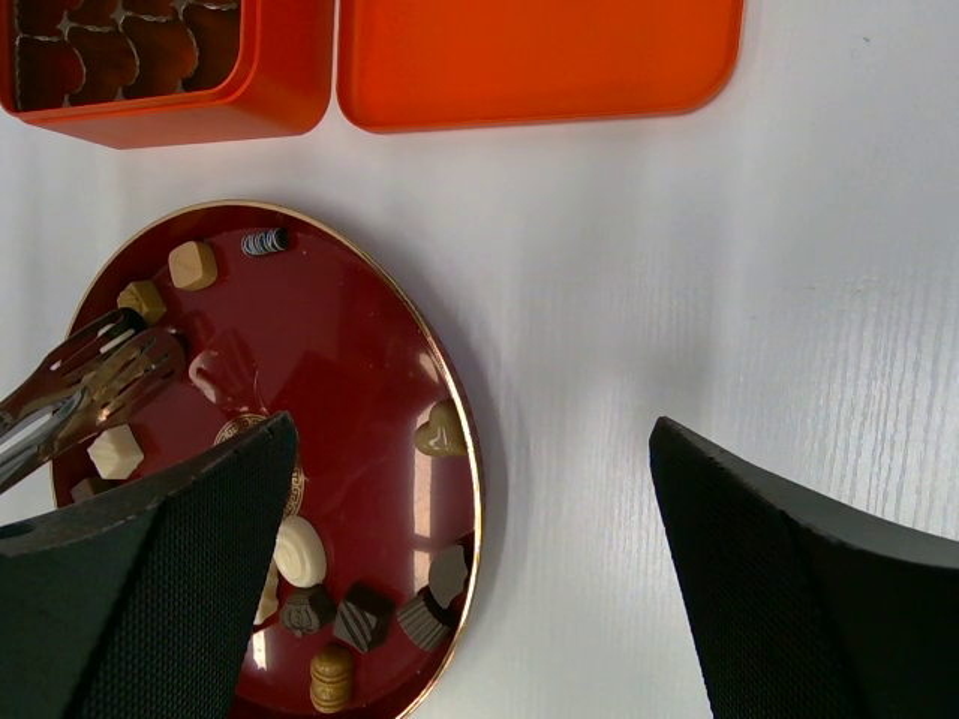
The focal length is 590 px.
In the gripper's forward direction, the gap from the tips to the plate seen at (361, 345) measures 12 centimeters.
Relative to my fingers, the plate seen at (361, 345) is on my left.
